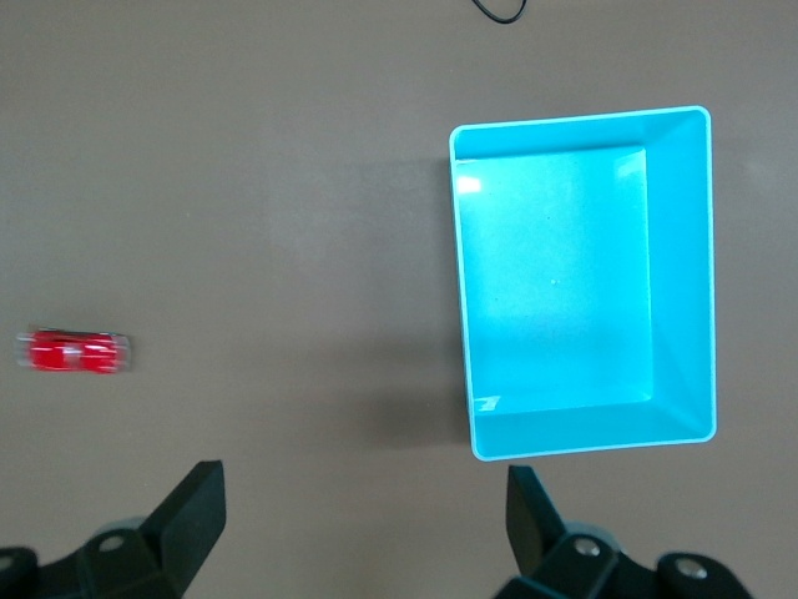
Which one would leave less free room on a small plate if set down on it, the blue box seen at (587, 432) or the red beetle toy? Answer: The blue box
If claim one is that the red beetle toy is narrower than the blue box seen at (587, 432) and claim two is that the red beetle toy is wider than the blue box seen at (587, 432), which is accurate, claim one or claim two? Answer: Claim one
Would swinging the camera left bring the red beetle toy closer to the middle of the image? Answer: Yes
